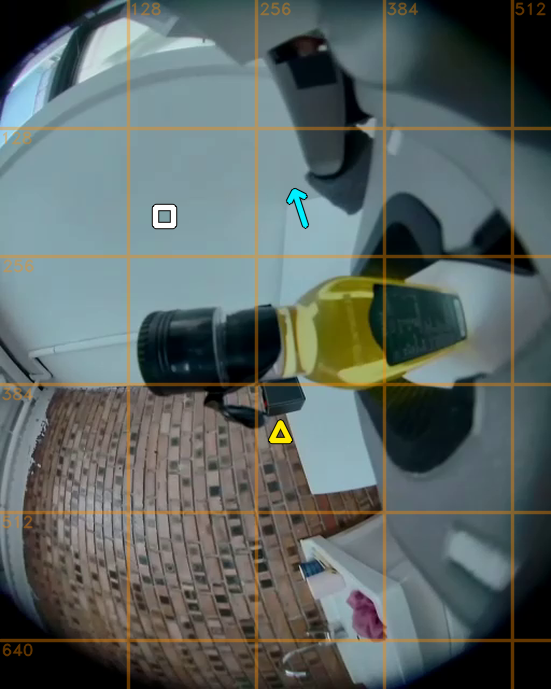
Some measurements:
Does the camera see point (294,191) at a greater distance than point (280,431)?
no

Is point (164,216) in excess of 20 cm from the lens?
yes

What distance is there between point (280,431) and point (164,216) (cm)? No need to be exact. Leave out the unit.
91

